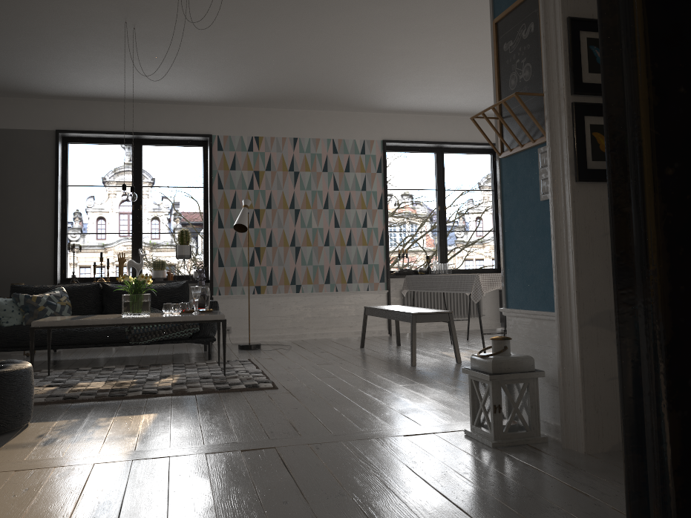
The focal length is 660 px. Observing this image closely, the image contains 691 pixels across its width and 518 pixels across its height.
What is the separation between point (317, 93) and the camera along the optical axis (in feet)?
25.6

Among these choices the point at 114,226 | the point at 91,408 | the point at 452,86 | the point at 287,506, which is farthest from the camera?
the point at 114,226

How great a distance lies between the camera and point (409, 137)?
29.3 feet

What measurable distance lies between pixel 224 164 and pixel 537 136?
18.8 ft

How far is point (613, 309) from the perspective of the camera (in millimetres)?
2920

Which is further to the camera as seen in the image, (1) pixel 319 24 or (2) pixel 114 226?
(2) pixel 114 226

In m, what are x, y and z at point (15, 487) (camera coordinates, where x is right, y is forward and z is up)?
(-1.28, 2.61, -0.88)

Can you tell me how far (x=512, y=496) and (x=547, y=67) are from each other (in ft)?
6.13

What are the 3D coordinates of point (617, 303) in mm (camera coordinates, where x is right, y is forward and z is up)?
(212, 513, -35)

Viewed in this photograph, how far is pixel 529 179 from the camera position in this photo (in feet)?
10.8

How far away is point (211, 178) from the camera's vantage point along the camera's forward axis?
8.23 metres

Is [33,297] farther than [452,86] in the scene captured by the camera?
No

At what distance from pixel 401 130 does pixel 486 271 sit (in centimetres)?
235

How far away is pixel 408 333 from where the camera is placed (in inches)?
354

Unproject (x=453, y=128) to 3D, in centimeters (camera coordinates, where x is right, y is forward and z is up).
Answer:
(152, 911, 183)

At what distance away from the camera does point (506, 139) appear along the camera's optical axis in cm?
348

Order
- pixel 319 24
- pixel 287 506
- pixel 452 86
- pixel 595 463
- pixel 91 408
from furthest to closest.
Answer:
1. pixel 452 86
2. pixel 319 24
3. pixel 91 408
4. pixel 595 463
5. pixel 287 506

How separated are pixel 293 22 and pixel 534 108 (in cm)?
307

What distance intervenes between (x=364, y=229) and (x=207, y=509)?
6.59 metres

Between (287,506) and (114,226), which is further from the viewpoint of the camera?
(114,226)

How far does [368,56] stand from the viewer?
6536mm

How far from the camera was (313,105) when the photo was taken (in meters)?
8.38

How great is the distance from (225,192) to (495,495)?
21.3 ft
